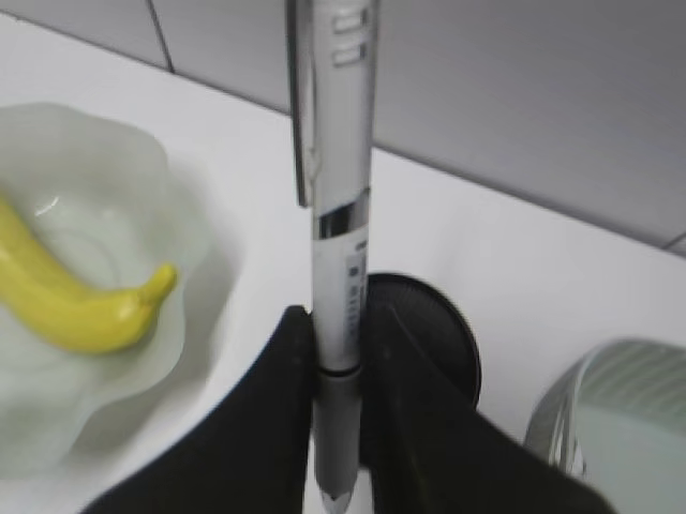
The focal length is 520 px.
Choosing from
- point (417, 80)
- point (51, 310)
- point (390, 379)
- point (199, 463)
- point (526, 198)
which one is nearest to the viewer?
point (199, 463)

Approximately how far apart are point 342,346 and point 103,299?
23.5 cm

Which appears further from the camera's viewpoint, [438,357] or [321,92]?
[438,357]

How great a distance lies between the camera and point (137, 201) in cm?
36.2

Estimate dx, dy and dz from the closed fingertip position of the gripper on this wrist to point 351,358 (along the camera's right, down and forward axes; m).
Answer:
(0.002, 0.000, -0.010)

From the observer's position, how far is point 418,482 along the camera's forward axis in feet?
0.196

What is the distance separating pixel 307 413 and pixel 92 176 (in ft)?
1.073

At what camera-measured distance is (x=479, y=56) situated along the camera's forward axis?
309 mm

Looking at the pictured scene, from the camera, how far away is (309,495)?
0.288m

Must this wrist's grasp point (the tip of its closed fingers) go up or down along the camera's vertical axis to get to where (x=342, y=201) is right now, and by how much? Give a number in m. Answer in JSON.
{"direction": "up", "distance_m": 0.032}

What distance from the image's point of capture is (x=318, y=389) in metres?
0.115

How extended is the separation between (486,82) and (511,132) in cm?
4.4

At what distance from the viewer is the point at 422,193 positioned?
0.385 m

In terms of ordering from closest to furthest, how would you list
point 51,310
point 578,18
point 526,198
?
point 578,18, point 51,310, point 526,198

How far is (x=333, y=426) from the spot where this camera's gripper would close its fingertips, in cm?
1.8

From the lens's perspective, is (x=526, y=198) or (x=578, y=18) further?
(x=526, y=198)

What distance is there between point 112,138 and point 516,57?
0.260m

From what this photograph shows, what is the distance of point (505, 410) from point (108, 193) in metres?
0.299

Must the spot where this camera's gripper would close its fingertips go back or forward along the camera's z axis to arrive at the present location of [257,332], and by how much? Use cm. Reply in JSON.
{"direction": "forward", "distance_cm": 19.8}

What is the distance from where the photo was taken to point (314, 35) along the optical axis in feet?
0.263

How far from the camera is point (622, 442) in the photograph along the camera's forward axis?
0.306 m

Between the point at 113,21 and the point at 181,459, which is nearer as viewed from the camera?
the point at 181,459

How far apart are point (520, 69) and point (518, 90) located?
0.017m

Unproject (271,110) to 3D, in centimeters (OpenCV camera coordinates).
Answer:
(-6.0, -10.4, 43.1)

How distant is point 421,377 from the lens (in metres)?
0.087

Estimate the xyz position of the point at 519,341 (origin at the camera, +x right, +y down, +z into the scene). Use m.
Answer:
(0.110, 0.066, 0.335)

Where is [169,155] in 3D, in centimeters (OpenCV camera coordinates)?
(-13.5, -6.3, 40.6)
